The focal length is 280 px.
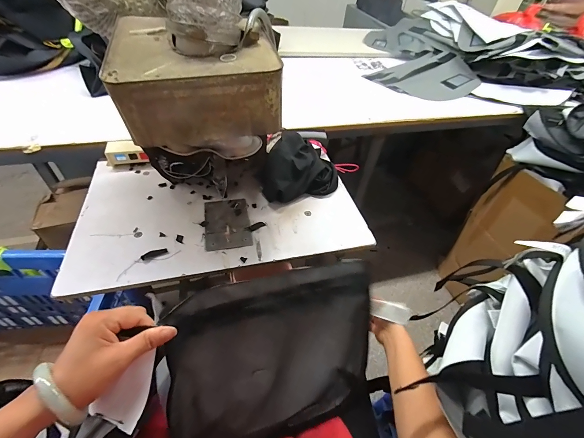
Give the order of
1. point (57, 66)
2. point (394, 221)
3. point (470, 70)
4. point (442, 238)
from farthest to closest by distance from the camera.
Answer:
1. point (394, 221)
2. point (442, 238)
3. point (470, 70)
4. point (57, 66)

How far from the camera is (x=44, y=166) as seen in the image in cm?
118.7

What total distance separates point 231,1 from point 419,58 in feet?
3.603

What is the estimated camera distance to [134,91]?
0.355 m

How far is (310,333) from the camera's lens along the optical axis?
1.586ft

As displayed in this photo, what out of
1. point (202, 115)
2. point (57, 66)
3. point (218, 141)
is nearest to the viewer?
point (202, 115)

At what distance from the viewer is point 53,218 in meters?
1.046

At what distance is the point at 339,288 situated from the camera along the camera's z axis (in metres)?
0.507

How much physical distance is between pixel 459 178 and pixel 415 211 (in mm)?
255

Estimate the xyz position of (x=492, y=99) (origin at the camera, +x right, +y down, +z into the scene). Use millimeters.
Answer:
(723, -433, 1008)

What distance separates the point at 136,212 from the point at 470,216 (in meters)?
1.225

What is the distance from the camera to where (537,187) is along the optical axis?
90.8 cm

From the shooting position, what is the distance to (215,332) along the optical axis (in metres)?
0.417

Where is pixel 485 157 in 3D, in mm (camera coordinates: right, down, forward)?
(900, -289, 1298)

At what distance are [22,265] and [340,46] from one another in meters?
1.479

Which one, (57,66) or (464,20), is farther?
(464,20)

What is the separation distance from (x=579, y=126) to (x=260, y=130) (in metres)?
0.963

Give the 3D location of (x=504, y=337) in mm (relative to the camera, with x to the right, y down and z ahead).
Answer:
(311, 173, 408)

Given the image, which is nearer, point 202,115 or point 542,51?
point 202,115

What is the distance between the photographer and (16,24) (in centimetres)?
91.6

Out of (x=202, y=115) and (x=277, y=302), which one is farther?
(x=277, y=302)

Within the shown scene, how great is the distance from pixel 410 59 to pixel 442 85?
0.222 metres

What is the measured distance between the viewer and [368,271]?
1.717 ft
